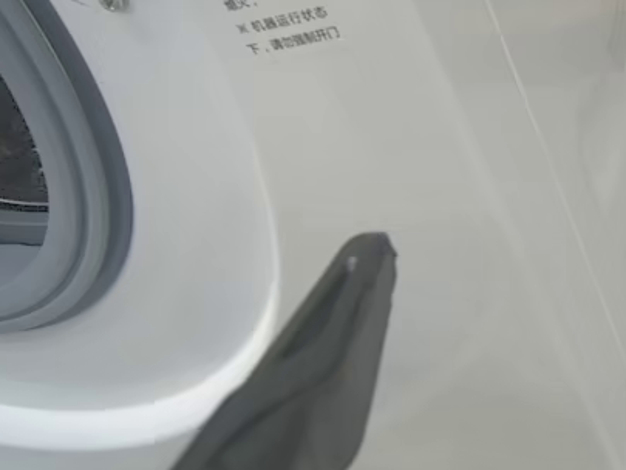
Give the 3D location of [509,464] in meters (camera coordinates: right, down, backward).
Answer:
(0.096, 0.117, -0.376)

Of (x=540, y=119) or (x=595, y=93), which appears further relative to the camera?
(x=595, y=93)

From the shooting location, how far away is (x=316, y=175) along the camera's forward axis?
273 millimetres

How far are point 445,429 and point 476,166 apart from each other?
0.557ft

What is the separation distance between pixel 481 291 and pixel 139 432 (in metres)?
0.266

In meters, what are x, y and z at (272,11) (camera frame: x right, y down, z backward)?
(-0.011, -0.065, -0.231)

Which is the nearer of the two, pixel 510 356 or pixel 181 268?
pixel 510 356

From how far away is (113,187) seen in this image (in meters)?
0.354

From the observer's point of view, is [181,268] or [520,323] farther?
[181,268]

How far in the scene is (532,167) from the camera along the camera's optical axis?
27.3 cm

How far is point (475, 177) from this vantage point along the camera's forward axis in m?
0.250

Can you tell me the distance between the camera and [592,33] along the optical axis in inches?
14.88

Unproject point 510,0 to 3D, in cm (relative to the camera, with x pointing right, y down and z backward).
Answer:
(7.0, -8.7, -27.0)

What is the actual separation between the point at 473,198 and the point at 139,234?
0.569ft

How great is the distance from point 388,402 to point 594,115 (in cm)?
17.2

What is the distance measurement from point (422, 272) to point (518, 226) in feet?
0.143

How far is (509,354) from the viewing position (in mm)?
311

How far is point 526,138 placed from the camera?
0.269 m

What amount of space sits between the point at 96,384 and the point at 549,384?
0.917 ft

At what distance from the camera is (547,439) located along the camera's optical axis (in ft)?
1.144

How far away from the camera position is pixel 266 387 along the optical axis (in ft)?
0.292
